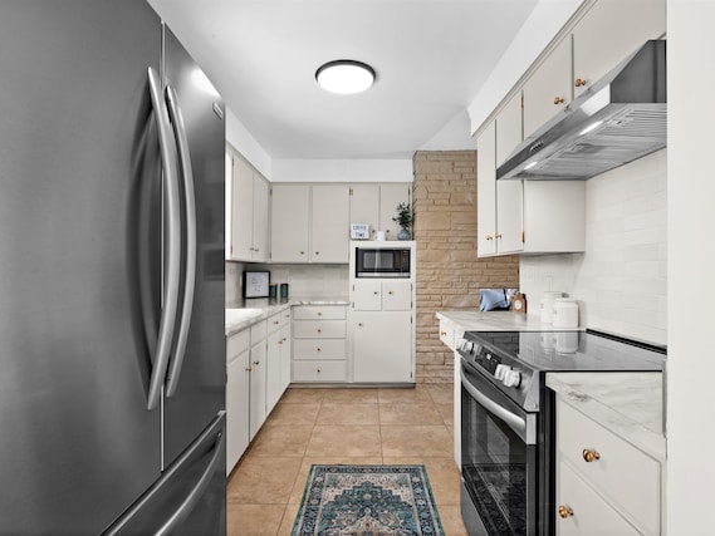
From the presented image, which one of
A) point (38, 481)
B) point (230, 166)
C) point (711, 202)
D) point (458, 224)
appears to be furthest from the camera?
point (458, 224)

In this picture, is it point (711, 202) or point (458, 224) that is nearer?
point (711, 202)

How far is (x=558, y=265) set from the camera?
7.68 ft

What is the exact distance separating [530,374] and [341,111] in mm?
2659

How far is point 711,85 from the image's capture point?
36cm

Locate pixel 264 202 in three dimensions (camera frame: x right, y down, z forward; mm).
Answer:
(-976, -688, 4374)

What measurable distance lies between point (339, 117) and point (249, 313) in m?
1.74

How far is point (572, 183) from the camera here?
209 cm

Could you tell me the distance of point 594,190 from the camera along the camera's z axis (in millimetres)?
2005

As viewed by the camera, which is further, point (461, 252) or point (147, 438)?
point (461, 252)

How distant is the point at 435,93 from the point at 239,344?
2.16 meters

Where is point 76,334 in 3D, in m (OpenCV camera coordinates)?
(-0.42, 0.10, 0.63)

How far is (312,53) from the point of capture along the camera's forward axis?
7.81 feet

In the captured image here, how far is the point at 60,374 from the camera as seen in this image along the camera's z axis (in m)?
0.60

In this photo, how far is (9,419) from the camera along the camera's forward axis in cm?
52

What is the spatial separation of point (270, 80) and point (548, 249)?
6.64ft

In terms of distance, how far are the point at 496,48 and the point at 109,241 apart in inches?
92.3

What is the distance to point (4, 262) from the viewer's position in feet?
1.70

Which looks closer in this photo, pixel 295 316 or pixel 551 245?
pixel 551 245

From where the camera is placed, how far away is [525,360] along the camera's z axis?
128 cm

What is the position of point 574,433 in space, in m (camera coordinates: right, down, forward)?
(0.54, 0.41, 1.02)

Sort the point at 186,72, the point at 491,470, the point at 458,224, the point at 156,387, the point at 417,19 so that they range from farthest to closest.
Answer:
the point at 458,224, the point at 417,19, the point at 491,470, the point at 186,72, the point at 156,387

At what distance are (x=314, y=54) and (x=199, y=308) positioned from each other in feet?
6.23
